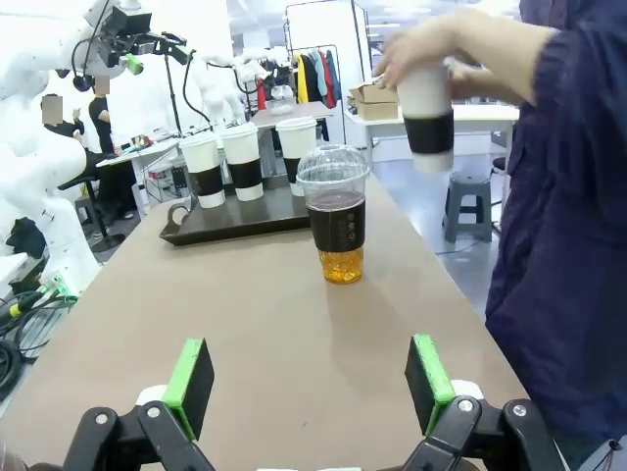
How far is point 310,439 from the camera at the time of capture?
0.891 feet

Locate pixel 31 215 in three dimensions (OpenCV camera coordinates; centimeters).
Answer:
(-68.2, -7.1, 66.2)

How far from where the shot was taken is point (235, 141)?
74.4 centimetres

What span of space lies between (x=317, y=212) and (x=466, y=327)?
0.220m

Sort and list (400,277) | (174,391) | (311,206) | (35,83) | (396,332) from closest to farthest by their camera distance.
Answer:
(174,391) < (396,332) < (311,206) < (400,277) < (35,83)

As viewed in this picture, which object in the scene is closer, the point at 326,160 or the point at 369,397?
the point at 369,397

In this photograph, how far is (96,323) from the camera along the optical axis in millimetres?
452

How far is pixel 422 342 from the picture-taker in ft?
0.405

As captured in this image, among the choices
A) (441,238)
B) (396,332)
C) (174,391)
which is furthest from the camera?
(441,238)

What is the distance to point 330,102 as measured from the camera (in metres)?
3.963

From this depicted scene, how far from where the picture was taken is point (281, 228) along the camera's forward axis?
64.5 centimetres

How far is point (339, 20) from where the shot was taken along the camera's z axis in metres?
4.359

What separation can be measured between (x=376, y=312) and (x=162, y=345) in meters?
0.266

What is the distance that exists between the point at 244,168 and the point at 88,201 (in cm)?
304.9

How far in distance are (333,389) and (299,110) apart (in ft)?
8.584

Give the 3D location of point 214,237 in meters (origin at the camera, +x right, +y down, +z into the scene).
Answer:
(-0.187, -0.012, 0.645)

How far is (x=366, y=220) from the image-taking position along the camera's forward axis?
649 millimetres

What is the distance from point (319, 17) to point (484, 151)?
3.016 m

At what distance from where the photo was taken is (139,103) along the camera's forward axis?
86.71 inches

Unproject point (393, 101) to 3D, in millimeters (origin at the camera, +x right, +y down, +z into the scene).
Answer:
(410, -740, 1709)

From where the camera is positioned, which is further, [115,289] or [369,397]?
[115,289]

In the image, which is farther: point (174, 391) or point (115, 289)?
point (115, 289)

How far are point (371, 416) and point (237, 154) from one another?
0.631 metres
